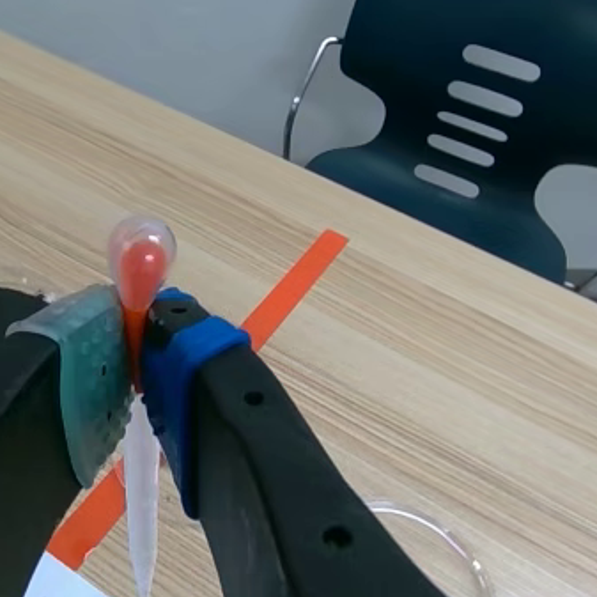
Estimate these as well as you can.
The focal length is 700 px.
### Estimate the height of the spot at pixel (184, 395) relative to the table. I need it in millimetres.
245mm

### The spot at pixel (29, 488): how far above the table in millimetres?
239mm

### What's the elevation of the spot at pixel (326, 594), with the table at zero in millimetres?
267mm

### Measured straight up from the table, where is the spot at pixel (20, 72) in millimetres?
0mm

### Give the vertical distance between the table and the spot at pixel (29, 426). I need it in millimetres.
246mm

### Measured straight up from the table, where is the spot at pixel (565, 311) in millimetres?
0mm

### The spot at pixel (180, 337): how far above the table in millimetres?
248mm

